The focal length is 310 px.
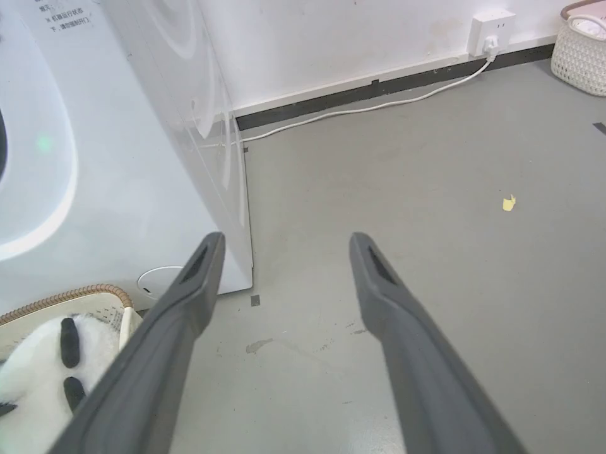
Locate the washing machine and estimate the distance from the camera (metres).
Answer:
[66,158], 0.297 metres

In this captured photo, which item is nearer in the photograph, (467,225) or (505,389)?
(505,389)

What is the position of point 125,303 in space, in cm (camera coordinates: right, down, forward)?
(-23.9, 10.3, 39.2)

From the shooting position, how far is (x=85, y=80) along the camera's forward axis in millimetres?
232

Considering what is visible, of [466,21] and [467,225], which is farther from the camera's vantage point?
[466,21]

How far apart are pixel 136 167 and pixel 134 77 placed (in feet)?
0.311

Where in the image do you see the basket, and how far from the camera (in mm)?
[29,309], 411 mm

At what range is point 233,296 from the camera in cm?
55.9

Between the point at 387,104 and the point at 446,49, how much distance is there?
20.3 cm

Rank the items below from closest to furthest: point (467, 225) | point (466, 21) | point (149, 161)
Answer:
point (149, 161) < point (467, 225) < point (466, 21)

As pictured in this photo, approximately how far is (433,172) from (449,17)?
414 millimetres

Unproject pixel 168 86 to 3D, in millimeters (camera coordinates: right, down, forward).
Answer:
(-140, -147, 304)

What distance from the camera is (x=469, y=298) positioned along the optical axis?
0.505m

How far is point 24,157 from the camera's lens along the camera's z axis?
0.291m

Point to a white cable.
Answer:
(382,105)

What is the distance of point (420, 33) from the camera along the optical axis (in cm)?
77.6

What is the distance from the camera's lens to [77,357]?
1.065 feet

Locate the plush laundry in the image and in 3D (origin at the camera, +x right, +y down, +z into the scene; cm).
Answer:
(36,372), at (-29.1, 16.0, 30.4)

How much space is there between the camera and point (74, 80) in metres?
0.230

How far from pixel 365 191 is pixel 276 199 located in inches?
7.78

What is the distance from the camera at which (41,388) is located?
302mm
